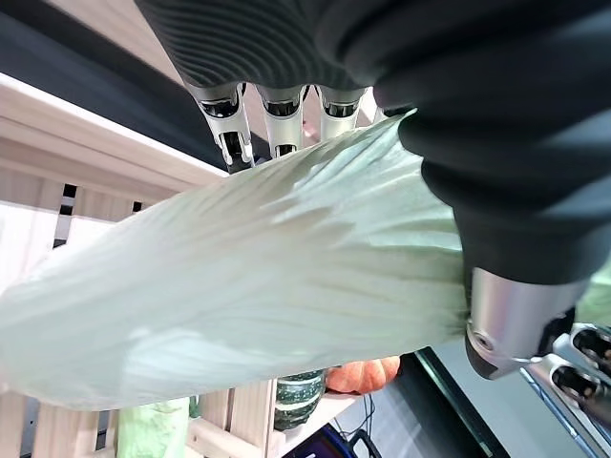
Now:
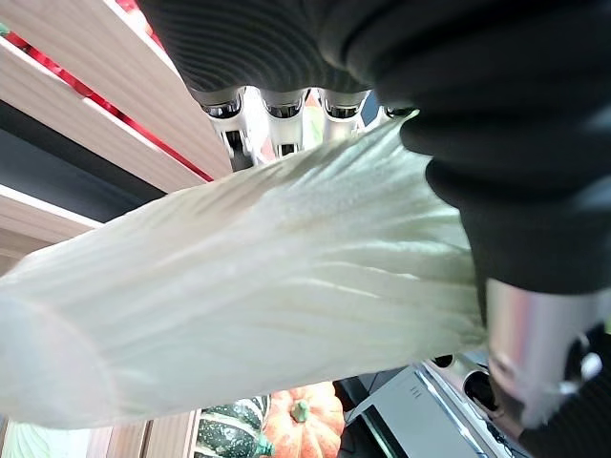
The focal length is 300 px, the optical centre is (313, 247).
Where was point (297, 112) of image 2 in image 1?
on the gripper
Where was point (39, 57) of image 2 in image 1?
out of view
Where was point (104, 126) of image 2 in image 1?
hidden
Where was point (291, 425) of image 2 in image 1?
hidden
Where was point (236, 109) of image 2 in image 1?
on the gripper
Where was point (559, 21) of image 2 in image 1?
on the gripper
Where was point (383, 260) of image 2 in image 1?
moved
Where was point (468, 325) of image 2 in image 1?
moved
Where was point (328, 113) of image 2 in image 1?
on the gripper
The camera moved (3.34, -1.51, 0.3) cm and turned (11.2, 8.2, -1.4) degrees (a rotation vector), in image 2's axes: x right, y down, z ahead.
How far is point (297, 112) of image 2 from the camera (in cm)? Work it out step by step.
Same point in image 1: it moves with the camera, so can't triangulate
Depth by eye ≈ 13.4 cm
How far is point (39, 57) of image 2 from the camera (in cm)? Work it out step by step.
Same point in image 1: out of view, so can't triangulate
Depth by eye ≈ 24.0 cm
